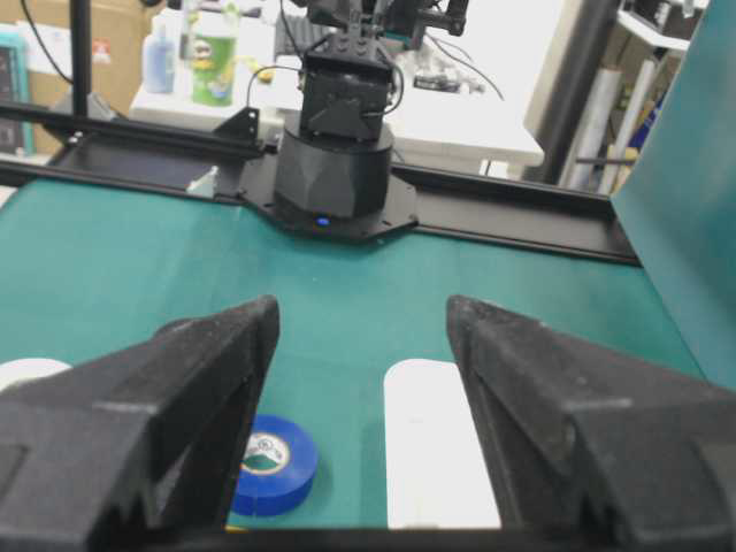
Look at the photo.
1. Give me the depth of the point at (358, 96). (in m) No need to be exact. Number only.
0.76
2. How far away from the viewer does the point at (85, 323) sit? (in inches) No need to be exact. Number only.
24
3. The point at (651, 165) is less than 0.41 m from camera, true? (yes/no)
No.
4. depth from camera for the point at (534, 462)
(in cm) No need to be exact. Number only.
12
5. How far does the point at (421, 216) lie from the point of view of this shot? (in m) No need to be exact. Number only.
0.89
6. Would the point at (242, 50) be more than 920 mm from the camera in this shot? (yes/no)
Yes.
